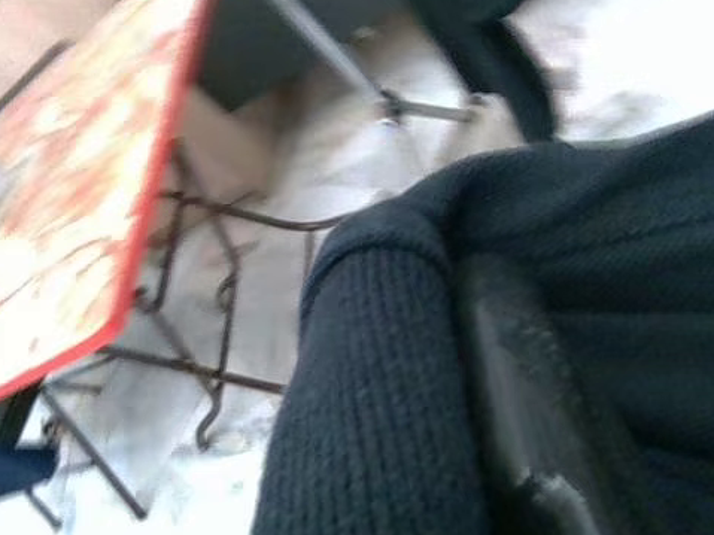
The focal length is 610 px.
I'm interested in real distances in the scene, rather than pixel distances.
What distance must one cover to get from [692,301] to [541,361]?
1.55 inches

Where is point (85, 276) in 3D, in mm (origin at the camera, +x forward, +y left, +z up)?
(629, 283, -9)

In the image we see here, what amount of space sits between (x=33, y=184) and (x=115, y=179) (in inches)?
12.32

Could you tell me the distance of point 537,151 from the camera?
10.6 cm

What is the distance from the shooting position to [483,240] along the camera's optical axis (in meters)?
0.094

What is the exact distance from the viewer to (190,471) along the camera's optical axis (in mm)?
1360

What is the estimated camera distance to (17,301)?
0.740 m

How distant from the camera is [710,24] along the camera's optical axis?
3.541 feet

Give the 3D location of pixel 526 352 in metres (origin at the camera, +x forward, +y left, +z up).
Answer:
(0.061, -0.018, -0.009)

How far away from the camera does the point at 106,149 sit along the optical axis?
2.539 ft

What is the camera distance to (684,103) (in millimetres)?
1036

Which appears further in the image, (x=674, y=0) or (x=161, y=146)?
(x=674, y=0)

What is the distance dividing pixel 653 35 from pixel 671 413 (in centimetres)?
127.5

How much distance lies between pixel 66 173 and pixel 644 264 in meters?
0.884

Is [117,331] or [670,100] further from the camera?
[670,100]

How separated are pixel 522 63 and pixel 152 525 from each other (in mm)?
1231

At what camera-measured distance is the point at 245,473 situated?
4.108ft

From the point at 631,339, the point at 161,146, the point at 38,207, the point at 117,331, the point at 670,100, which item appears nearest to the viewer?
the point at 631,339

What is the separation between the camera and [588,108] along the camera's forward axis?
116.2 cm

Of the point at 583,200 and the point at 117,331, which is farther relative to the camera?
the point at 117,331

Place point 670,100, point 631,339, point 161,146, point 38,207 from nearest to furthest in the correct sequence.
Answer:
point 631,339 → point 161,146 → point 38,207 → point 670,100

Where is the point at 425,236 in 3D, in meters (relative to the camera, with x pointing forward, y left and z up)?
(0.074, -0.009, 0.004)
